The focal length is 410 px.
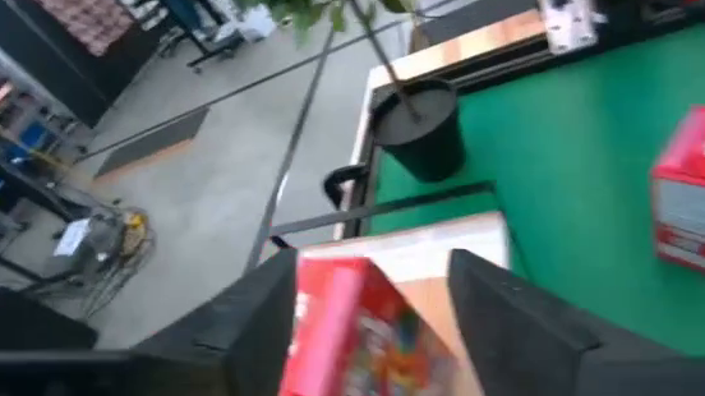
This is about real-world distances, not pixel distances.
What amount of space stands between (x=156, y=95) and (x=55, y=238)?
79.79 inches

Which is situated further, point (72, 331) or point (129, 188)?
point (129, 188)

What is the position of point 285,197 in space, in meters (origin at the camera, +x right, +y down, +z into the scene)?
(-0.358, -0.005, 2.189)

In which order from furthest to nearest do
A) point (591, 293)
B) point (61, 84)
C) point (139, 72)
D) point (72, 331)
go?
point (139, 72) → point (61, 84) → point (72, 331) → point (591, 293)

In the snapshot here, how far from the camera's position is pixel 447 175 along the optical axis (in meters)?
0.558

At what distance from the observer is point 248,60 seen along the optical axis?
12.421ft

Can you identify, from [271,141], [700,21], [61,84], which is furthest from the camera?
[61,84]

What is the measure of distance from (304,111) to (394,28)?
0.829m

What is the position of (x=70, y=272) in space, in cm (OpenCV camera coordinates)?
(-193.3, 51.2, 274.7)

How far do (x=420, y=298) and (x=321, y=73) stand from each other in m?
2.772

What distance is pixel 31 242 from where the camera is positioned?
347.9 centimetres

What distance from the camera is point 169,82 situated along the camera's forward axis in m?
4.640

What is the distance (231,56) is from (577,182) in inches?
164.26

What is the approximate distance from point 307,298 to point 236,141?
112.62 inches

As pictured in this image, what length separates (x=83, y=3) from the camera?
4.460 m

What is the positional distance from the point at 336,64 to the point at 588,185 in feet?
8.499

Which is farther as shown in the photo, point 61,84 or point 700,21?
point 61,84

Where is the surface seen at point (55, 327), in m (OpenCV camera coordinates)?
(-1.528, 0.666, 2.055)

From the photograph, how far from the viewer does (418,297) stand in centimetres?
29.9

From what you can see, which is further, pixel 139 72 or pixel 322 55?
pixel 139 72

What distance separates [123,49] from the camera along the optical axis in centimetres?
484.8

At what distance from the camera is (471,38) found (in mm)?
722

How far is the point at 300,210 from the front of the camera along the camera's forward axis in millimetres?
2063
